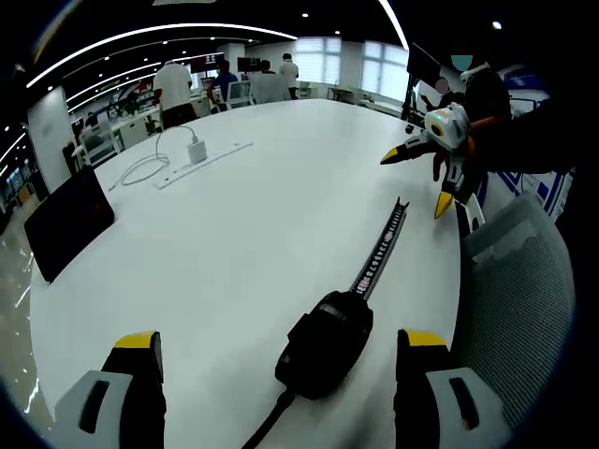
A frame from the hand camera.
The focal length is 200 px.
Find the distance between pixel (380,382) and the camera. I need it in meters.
0.143 m.
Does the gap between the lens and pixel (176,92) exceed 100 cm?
Yes.
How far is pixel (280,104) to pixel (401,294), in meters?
1.337 m.
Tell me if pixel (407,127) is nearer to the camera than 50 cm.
No.
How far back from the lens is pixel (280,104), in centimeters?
112.1 cm.
